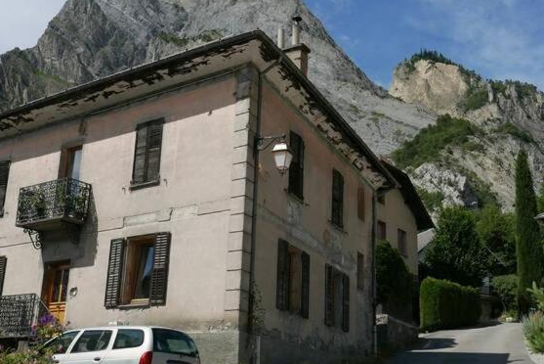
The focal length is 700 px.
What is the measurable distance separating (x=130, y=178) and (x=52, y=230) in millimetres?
2894

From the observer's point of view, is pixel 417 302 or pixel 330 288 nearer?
pixel 330 288

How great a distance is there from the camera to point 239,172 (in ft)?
53.2

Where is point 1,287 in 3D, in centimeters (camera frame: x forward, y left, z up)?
(2006, 779, -302)

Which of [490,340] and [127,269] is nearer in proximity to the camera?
[127,269]

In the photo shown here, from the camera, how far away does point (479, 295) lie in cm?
4393

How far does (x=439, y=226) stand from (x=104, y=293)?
37118mm

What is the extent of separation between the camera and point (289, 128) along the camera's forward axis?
19.1 m

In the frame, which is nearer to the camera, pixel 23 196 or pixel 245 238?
pixel 245 238

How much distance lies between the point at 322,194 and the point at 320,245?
1.59 metres

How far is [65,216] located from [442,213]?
38.9m

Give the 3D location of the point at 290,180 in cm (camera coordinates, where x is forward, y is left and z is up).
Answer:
(1881, -50, 4)

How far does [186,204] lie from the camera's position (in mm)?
16864

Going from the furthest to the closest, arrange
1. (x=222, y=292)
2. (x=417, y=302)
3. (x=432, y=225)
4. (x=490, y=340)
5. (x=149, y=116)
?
(x=432, y=225) → (x=417, y=302) → (x=490, y=340) → (x=149, y=116) → (x=222, y=292)

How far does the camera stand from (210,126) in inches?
675

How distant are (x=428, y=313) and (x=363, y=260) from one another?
13342mm

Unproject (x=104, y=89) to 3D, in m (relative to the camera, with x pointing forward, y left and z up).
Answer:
(18.89, 4.54, 2.51)

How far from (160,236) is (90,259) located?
251 cm

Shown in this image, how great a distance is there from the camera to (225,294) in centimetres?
1543

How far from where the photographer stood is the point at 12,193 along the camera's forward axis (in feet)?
68.8

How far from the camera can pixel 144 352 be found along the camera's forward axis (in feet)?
39.1

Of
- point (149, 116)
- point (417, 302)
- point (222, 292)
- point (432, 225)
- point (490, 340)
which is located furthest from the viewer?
point (432, 225)

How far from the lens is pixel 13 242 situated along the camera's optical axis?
2026cm
